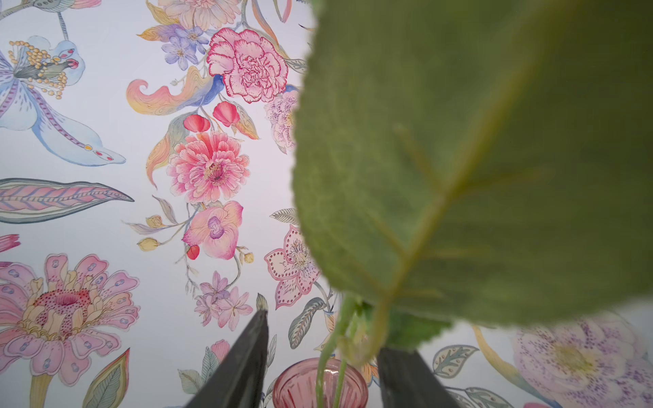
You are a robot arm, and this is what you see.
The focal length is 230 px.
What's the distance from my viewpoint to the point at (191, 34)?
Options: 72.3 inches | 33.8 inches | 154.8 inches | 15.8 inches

15.8 inches

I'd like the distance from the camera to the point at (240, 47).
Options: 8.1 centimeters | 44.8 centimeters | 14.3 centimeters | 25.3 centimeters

44.8 centimeters

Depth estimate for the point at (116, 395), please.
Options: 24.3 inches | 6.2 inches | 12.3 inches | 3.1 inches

12.3 inches

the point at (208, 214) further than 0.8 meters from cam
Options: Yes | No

No

